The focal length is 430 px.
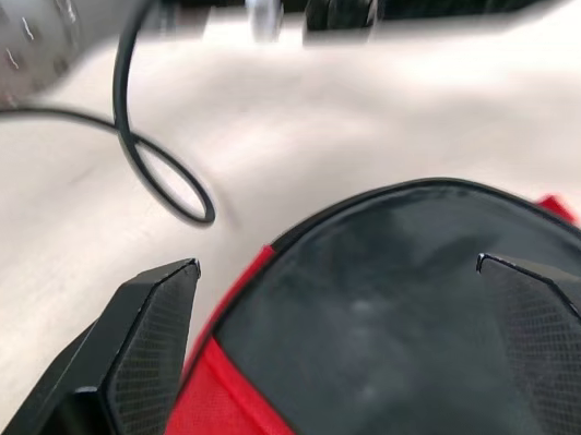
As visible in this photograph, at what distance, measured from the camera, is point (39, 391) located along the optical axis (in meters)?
0.059

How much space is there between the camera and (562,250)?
0.190m

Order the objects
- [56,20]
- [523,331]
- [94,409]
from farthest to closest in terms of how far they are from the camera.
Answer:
[56,20], [523,331], [94,409]

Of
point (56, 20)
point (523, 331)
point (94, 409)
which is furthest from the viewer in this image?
point (56, 20)

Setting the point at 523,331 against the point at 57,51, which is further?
the point at 57,51

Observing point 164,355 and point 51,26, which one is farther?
point 51,26

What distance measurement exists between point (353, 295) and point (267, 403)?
0.193ft

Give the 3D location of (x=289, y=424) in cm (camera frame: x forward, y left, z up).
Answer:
(16.2, 0.0, -8.0)

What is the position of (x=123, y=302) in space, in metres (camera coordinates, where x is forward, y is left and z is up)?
(0.074, 0.029, -0.015)

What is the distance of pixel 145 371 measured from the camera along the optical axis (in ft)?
0.230

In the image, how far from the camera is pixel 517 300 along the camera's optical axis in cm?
8.9

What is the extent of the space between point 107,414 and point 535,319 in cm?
7.6

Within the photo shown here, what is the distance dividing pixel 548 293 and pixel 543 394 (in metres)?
0.019

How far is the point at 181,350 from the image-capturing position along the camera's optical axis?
0.090m

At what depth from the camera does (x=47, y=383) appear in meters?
0.060

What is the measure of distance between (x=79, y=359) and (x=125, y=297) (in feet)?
0.050

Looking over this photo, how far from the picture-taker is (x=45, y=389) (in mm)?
59

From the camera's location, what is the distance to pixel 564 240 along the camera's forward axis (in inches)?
7.61

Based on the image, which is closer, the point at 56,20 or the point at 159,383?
the point at 159,383

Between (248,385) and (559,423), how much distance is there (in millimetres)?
123

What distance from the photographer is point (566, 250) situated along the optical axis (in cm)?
19.0

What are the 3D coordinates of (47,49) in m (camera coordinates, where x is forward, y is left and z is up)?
(0.148, 0.083, 0.057)
